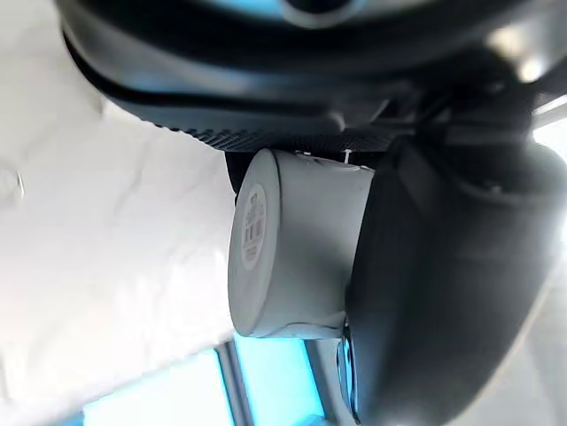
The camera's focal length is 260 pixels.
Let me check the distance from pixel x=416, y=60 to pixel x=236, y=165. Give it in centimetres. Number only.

8.5

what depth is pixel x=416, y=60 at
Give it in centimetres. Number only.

4.6

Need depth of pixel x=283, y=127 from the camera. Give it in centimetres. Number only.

6.6

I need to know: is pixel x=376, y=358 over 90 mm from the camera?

No

